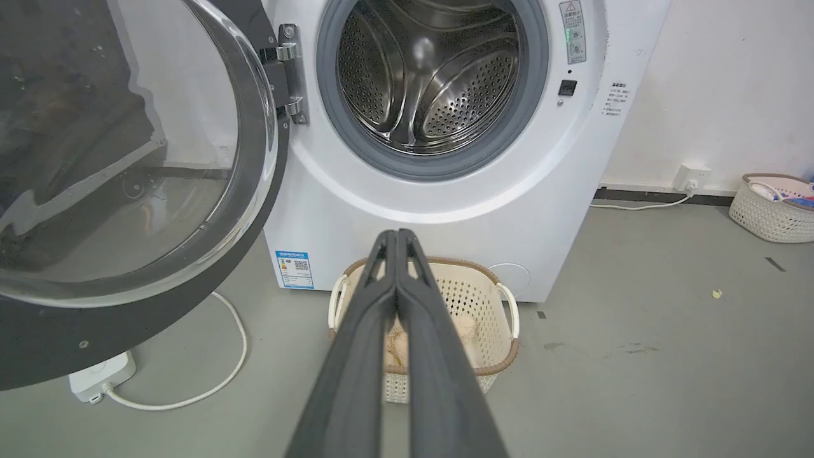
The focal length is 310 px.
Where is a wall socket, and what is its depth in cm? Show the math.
Pixel: (694, 172)
Edge pixels: (677, 172), (705, 184)
Apparent size = sqrt((705 - 677)**2 + (184 - 172)**2) = 30 px
Actual size ~ 10.9 cm
Depth = focal length * actual size / apparent size = 310 * 10.9 / 30 = 112.6 cm
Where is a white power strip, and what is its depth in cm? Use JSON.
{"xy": [114, 369], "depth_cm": 54.0}
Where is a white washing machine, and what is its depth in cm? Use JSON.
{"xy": [465, 62], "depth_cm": 75.3}
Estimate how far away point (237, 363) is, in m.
0.59
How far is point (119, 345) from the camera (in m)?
0.32
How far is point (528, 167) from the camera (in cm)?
53.2
